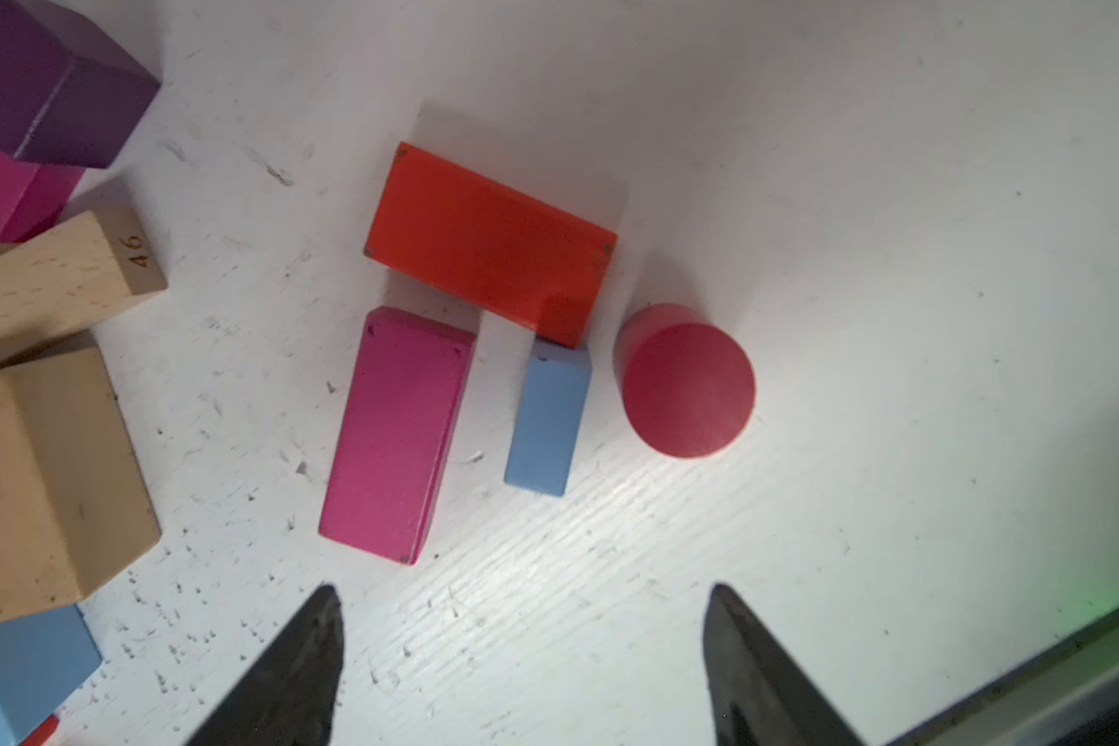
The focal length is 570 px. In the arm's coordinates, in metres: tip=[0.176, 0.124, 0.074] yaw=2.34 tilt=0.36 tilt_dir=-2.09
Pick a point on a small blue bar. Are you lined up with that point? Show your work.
Small blue bar: at (549, 416)
Going straight down, the gripper lands at: (545, 500)
Error right in the image ~ 0.000 m
Error up in the image ~ 0.019 m
Image right, in the arm's axes = (cos(yaw), sin(yaw)) = (cos(2.34), sin(2.34)) = (-0.696, 0.718)
Image up, in the arm's axes = (-sin(yaw), cos(yaw)) = (-0.718, -0.696)
Move = error right * image right + error up * image up = 0.000 * (-0.696, 0.718) + 0.019 * (-0.718, -0.696) = (-0.014, -0.013) m
Target = tip + move = (0.176, 0.124) + (-0.014, -0.013) = (0.162, 0.111) m
Length of the move = sqrt((-0.014)**2 + (-0.013)**2) = 0.019 m
Lined up (within 0.02 m)? 0.019 < 0.02, so yes
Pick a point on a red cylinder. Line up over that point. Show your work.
Red cylinder: at (684, 387)
Going straight down, the gripper lands at: (545, 500)
Error right in the image ~ 0.030 m
Error up in the image ~ 0.027 m
Image right, in the arm's axes = (cos(yaw), sin(yaw)) = (cos(2.34), sin(2.34)) = (-0.696, 0.718)
Image up, in the arm's axes = (-sin(yaw), cos(yaw)) = (-0.718, -0.696)
Move = error right * image right + error up * image up = 0.030 * (-0.696, 0.718) + 0.027 * (-0.718, -0.696) = (-0.040, 0.003) m
Target = tip + move = (0.176, 0.124) + (-0.040, 0.003) = (0.136, 0.127) m
Length of the move = sqrt((-0.040)**2 + 0.003**2) = 0.040 m
Lined up before moving (within 0.02 m)? 0.040 >= 0.02, so no
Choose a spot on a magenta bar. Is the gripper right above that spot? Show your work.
Magenta bar: at (397, 435)
Going straight down, the gripper lands at: (545, 500)
Error right in the image ~ -0.040 m
Error up in the image ~ 0.009 m
Image right, in the arm's axes = (cos(yaw), sin(yaw)) = (cos(2.34), sin(2.34)) = (-0.696, 0.718)
Image up, in the arm's axes = (-sin(yaw), cos(yaw)) = (-0.718, -0.696)
Move = error right * image right + error up * image up = -0.040 * (-0.696, 0.718) + 0.009 * (-0.718, -0.696) = (0.021, -0.035) m
Target = tip + move = (0.176, 0.124) + (0.021, -0.035) = (0.197, 0.089) m
Length of the move = sqrt(0.021**2 + (-0.035)**2) = 0.041 m
Lined up (within 0.02 m)? 0.041 >= 0.02, so no
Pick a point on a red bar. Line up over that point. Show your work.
Red bar: at (489, 242)
Going straight down, the gripper lands at: (545, 500)
Error right in the image ~ -0.016 m
Error up in the image ~ 0.056 m
Image right, in the arm's axes = (cos(yaw), sin(yaw)) = (cos(2.34), sin(2.34)) = (-0.696, 0.718)
Image up, in the arm's axes = (-sin(yaw), cos(yaw)) = (-0.718, -0.696)
Move = error right * image right + error up * image up = -0.016 * (-0.696, 0.718) + 0.056 * (-0.718, -0.696) = (-0.029, -0.050) m
Target = tip + move = (0.176, 0.124) + (-0.029, -0.050) = (0.147, 0.074) m
Length of the move = sqrt((-0.029)**2 + (-0.050)**2) = 0.058 m
Lined up before moving (within 0.02 m)? 0.058 >= 0.02, so no
